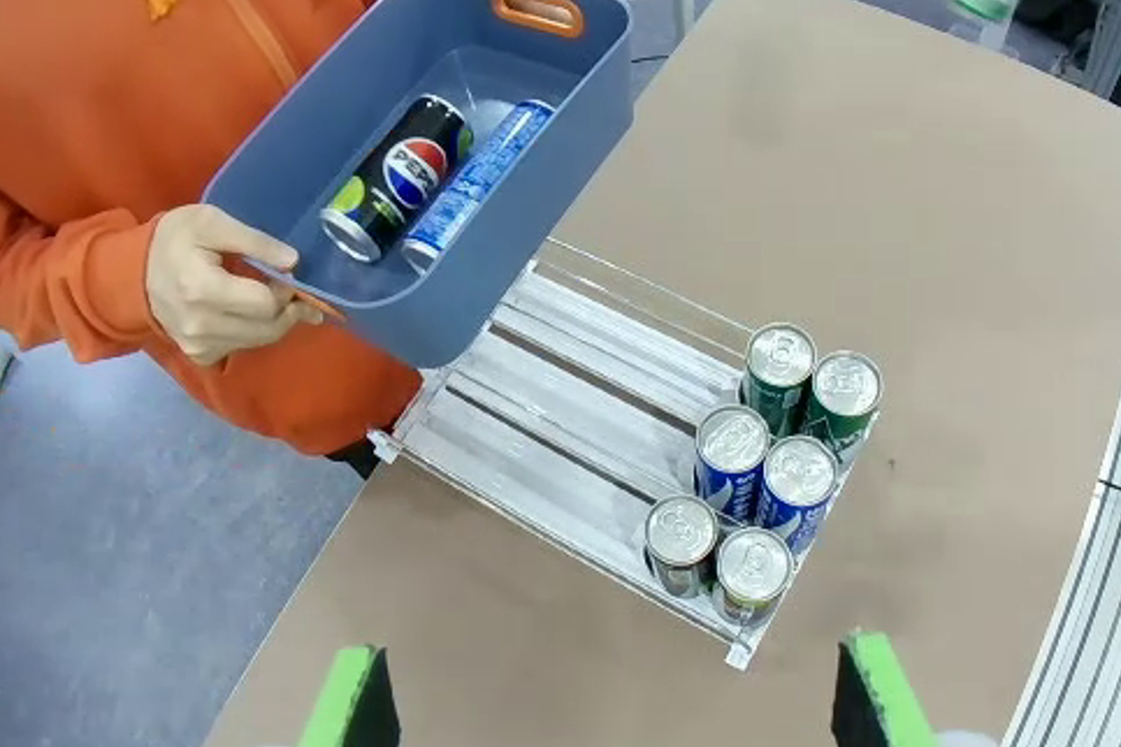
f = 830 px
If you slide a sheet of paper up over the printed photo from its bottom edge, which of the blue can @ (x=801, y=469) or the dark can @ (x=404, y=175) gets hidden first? The blue can
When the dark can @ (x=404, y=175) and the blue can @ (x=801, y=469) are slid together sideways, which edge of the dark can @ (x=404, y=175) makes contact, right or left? Right
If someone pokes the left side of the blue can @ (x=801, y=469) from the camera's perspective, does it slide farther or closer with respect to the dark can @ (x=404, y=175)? Farther
